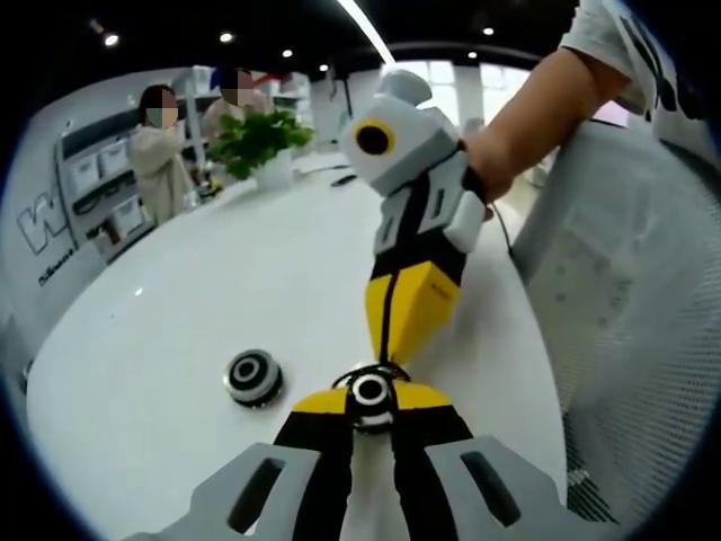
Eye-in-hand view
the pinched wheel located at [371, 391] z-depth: 4.8 in
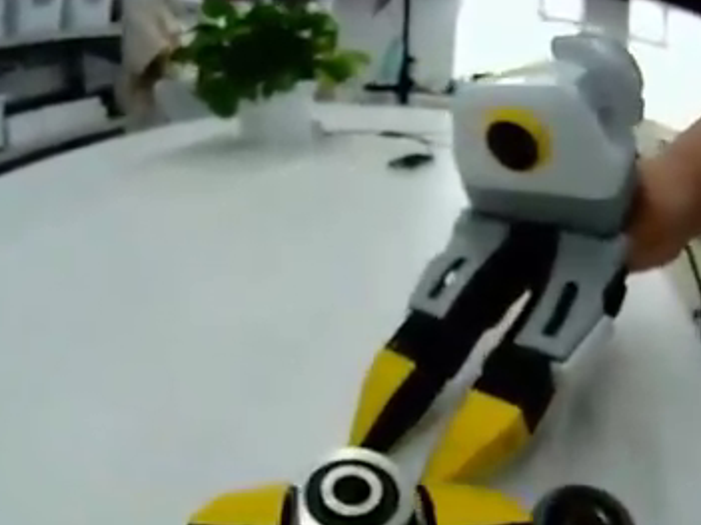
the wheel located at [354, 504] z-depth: 4.7 in
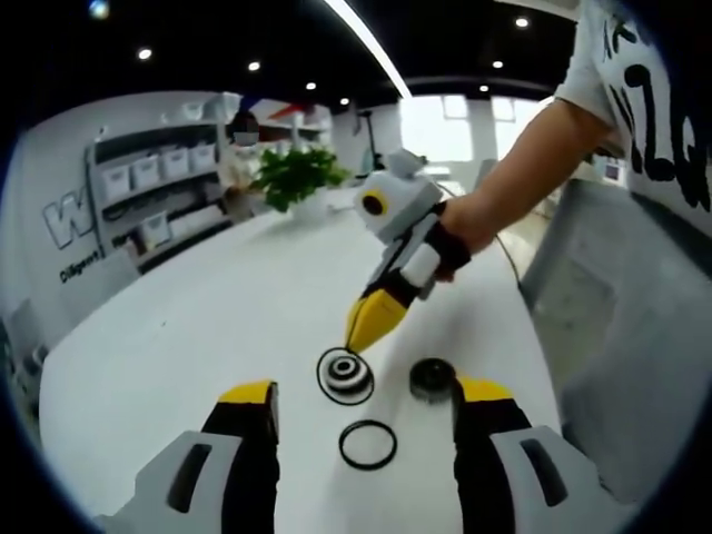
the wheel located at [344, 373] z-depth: 7.9 in
